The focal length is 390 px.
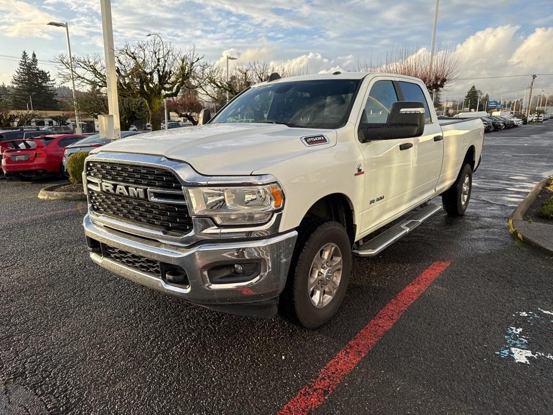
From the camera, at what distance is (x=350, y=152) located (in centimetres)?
307

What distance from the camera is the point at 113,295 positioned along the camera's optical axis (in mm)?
3588

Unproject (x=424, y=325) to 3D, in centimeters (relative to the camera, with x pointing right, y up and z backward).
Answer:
(115, -91, -300)

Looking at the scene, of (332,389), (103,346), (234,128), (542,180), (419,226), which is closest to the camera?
(332,389)

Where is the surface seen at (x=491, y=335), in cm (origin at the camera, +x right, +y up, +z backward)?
(159, -94, -285)

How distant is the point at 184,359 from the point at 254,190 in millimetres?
1280

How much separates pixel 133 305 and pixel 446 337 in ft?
8.44

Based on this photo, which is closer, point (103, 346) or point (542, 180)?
point (103, 346)

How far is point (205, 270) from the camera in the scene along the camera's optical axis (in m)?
2.34

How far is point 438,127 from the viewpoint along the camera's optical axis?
15.8 feet

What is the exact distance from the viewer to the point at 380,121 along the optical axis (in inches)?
147

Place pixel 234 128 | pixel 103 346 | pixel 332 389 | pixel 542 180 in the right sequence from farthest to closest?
pixel 542 180
pixel 234 128
pixel 103 346
pixel 332 389

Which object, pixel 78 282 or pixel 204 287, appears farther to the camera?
pixel 78 282

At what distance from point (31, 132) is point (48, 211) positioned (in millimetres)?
11269

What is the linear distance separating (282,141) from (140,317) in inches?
73.5

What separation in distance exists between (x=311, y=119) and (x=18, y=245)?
14.0 feet

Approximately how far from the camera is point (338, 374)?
246cm

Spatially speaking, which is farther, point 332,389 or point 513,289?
point 513,289

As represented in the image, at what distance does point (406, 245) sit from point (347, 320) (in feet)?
7.09

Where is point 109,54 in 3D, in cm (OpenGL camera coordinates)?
(-414, 378, -953)

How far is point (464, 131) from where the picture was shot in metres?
5.59

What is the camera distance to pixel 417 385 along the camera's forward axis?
2.33m

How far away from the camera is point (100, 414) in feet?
7.06
